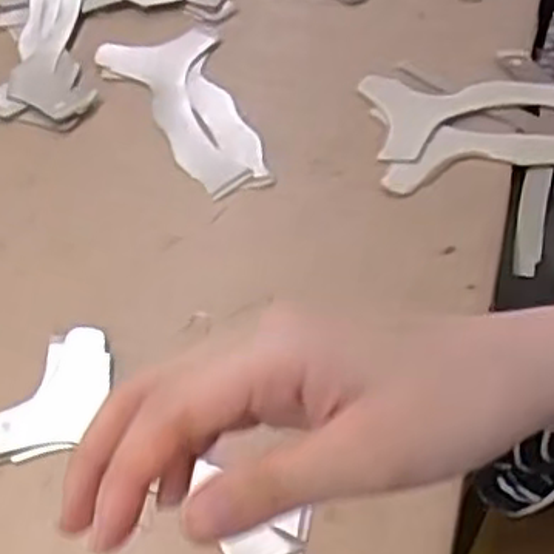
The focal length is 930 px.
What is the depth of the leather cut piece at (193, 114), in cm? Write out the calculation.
Edge pixels: (154, 45), (218, 199)
True size ≈ 12.4 cm
Size in the image = sqrt((218 - 154)^2 + (199 - 45)^2) = 167 px
Depth = focal length * true size / size in the image = 930 * 12.4 / 167 = 69.1 cm
